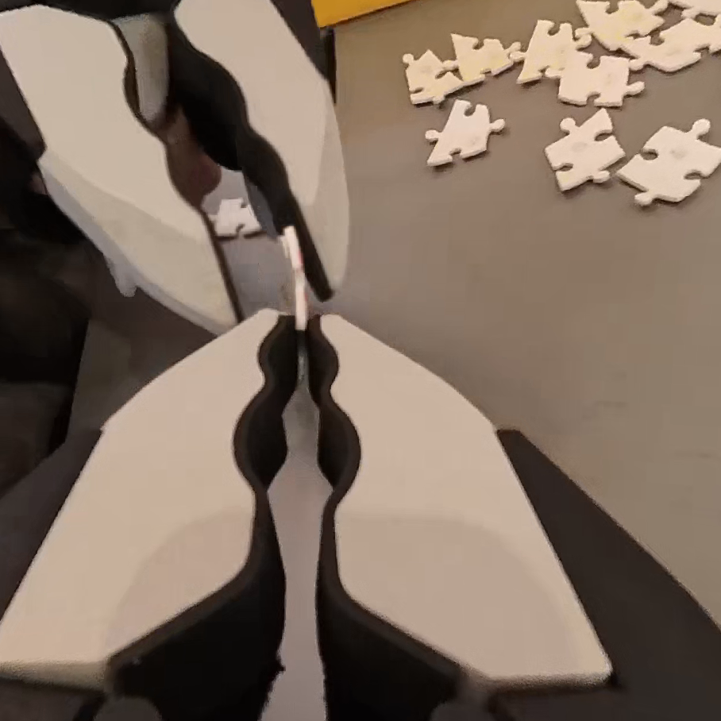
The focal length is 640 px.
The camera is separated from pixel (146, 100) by 7.1 inches.
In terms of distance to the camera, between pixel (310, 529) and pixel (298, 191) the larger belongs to pixel (310, 529).
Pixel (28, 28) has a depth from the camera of 5.7 inches.
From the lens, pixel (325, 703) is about 7.3 inches away.
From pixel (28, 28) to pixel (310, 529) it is 6.6 inches.
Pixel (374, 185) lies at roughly 12.0 inches from the camera.
